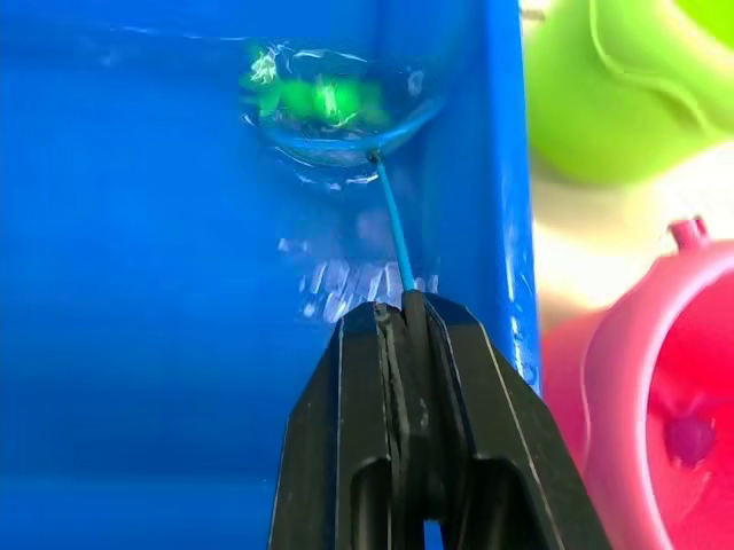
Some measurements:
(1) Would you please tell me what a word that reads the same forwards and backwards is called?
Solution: A word that reads the same in both directions is called a palindrome.
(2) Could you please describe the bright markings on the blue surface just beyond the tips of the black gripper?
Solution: White, streaky reflections
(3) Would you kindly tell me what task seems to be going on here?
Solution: Scooping a green object from water
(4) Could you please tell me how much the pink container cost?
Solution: I'm sorry, but I can't tell what the pink container cost from a photo.
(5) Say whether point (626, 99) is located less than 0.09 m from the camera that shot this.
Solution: No.
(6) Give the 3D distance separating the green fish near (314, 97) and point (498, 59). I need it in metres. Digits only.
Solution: 0.08
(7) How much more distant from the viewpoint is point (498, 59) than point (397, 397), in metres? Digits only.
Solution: 0.06
